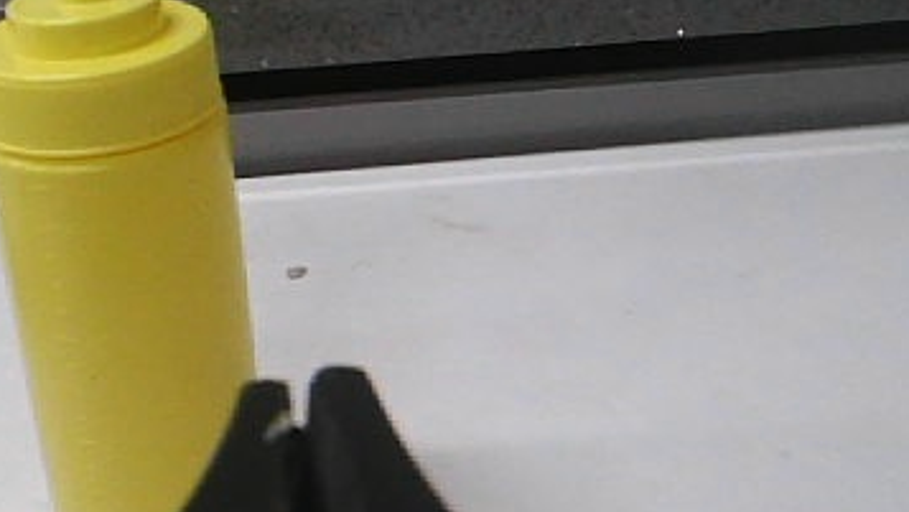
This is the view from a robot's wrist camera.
Prompt: how far do I still have to push forward to be even with the tall yellow plastic squeeze bottle at pixel <98, 105>
A: 17.3 centimetres B: 54.7 centimetres C: 30.8 centimetres
Response: A

Prompt: Relative to my fingertips, how far to the side is the tall yellow plastic squeeze bottle at pixel <98, 105>?
A: left by 5.1 centimetres B: right by 5.1 centimetres
Response: A

